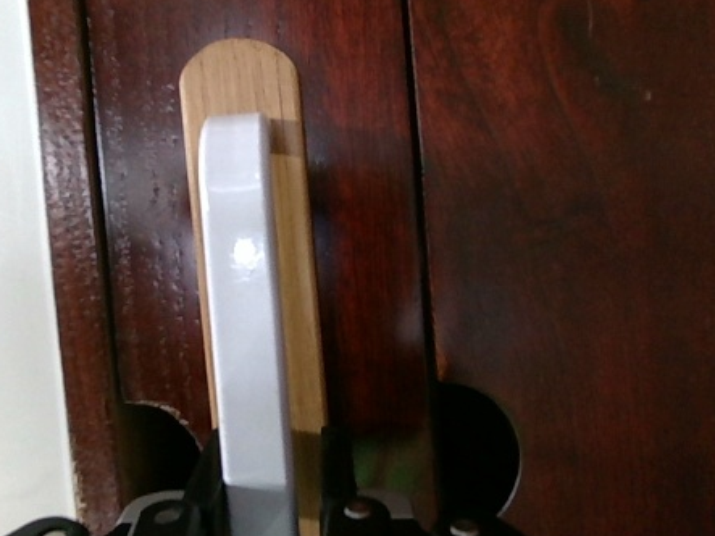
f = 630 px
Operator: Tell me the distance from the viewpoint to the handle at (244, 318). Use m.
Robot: 0.124 m
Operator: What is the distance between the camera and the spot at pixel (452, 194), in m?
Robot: 0.155 m
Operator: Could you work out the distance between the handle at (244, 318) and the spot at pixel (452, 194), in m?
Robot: 0.062 m
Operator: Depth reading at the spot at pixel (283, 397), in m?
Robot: 0.127 m
